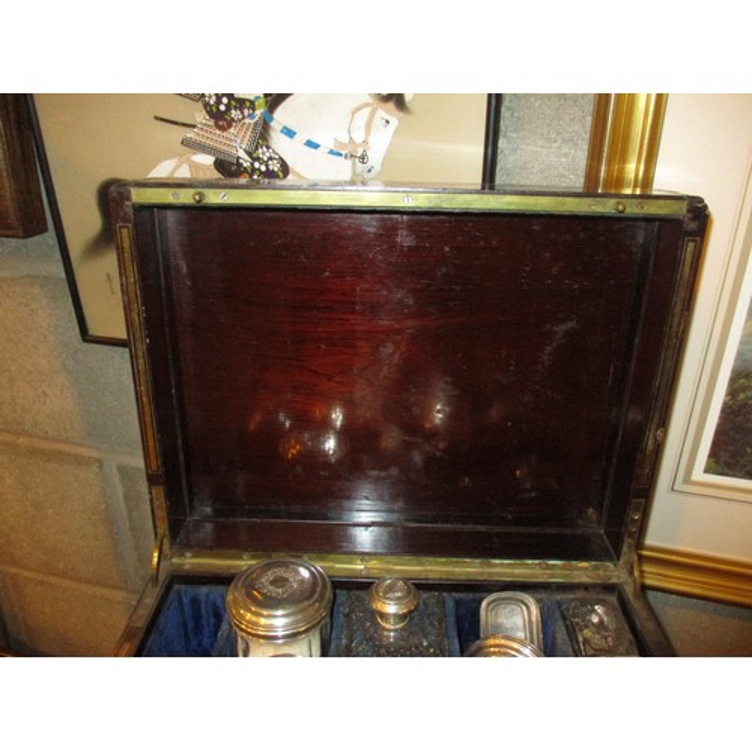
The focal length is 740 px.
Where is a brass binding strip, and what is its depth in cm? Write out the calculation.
Position in the image: (402, 200)
Edges: (131, 191), (686, 205)
Size in pixels = √((686 − 131)² + (205 − 191)²) = 555 px
Actual size ≈ 29.7 cm
Distance = focal length × actual size / size in pixels = 740 × 29.7 / 555 = 39.6 cm
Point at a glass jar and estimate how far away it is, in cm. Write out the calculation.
Position in the image: (280, 609)
Edges: (230, 620), (331, 599)
Size in pixels = √((331 − 230)² + (620 − 599)²) = 103 px
Actual size ≈ 5.6 cm
Distance = focal length × actual size / size in pixels = 740 × 5.6 / 103 = 40.2 cm
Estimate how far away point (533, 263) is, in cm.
44.2
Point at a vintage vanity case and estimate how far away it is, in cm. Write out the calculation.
Position in the image: (405, 402)
Edges: (139, 393), (667, 411)
Size in pixels = √((667 − 139)² + (411 − 393)²) = 528 px
Actual size ≈ 32.8 cm
Distance = focal length × actual size / size in pixels = 740 × 32.8 / 528 = 46.0 cm
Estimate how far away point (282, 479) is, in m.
0.504
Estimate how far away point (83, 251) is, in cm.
55.2
